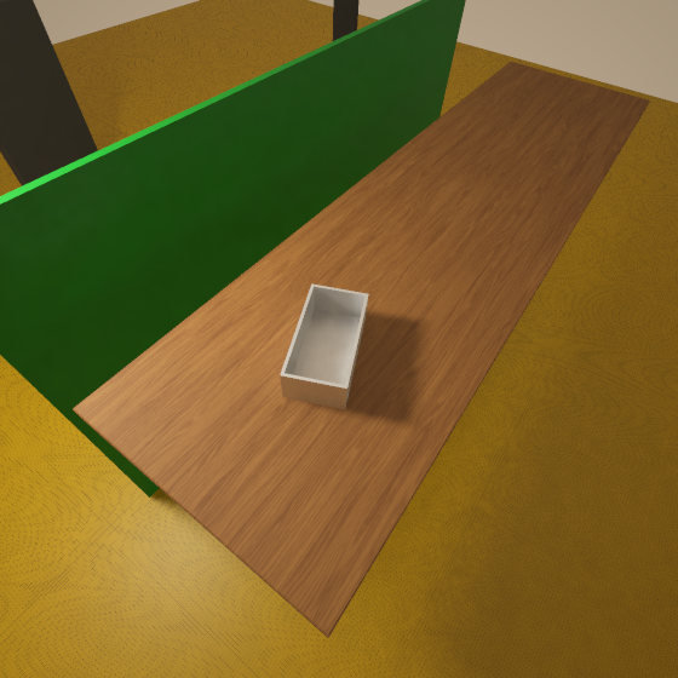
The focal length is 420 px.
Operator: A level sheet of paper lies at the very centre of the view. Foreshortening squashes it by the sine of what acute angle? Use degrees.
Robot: about 53 degrees
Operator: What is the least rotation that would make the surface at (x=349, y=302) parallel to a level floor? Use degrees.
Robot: about 90 degrees
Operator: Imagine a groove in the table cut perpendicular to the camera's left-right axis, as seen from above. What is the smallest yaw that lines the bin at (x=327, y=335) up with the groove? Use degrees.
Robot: about 9 degrees
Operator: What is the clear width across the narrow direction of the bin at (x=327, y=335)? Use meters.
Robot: about 0.10 m
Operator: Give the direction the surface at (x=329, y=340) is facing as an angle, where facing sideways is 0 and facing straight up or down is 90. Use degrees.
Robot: about 90 degrees
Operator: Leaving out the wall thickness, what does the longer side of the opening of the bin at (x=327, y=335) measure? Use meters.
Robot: about 0.20 m
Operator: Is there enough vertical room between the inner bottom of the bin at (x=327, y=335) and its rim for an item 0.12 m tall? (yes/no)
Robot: no
